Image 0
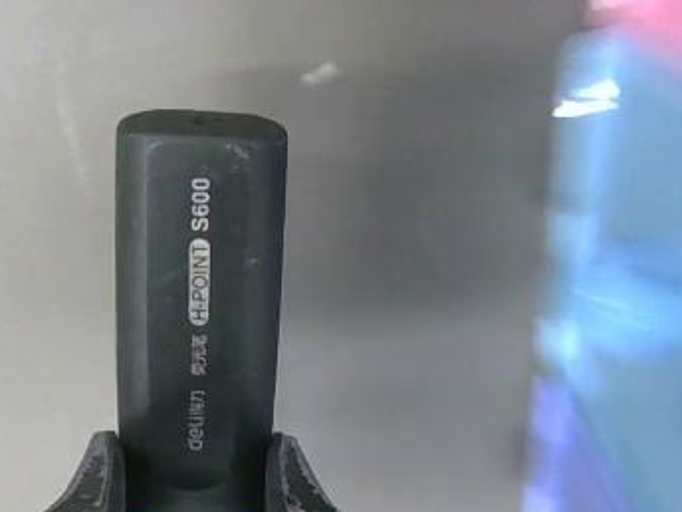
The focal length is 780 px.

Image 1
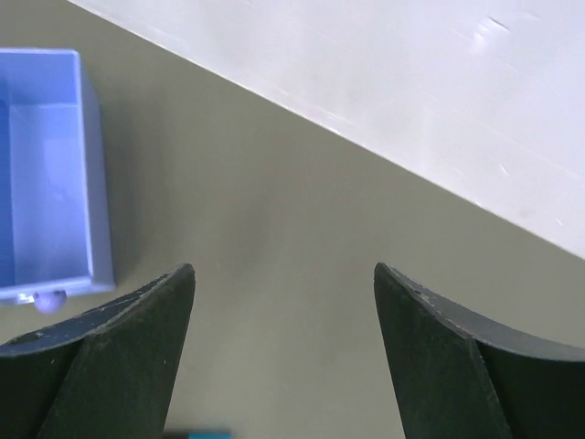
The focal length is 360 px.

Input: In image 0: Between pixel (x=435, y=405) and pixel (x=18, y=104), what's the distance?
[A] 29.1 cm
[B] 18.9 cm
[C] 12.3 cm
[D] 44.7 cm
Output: C
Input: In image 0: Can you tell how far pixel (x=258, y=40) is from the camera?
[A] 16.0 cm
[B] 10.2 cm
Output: A
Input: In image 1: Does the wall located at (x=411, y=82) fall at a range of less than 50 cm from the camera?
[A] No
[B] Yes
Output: B
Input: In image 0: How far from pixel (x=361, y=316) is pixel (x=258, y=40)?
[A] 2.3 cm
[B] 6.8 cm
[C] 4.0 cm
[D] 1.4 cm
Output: B
